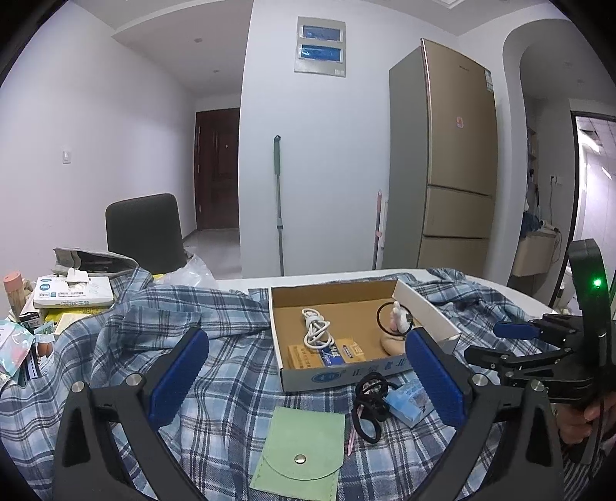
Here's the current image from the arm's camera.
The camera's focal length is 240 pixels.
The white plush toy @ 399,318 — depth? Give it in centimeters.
29.6 centimeters
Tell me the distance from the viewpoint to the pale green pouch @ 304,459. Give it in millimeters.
149 millimeters
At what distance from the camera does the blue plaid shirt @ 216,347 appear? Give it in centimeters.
28.4 centimeters
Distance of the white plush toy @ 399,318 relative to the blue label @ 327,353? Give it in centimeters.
10.8 centimeters
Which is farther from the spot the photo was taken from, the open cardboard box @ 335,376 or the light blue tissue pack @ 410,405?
the open cardboard box
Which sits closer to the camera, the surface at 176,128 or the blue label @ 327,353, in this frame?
the blue label @ 327,353
